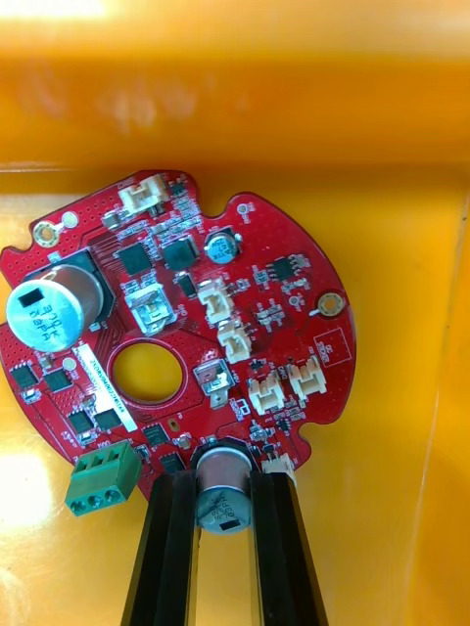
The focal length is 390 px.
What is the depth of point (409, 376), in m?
0.119
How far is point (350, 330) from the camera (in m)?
0.105
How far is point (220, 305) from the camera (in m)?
0.098
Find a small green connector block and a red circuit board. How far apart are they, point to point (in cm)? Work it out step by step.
Small green connector block: at (112, 474), depth ≈ 9.8 cm
Red circuit board: at (279, 323), depth ≈ 10.1 cm
Gap across the image ≈ 5.8 cm
Depth gap = 10.1 − 9.8 = 0.3 cm
Straight-line distance = √(gap across the image² + depth gap²) = √(5.8² + 0.3²) = 5.8 cm
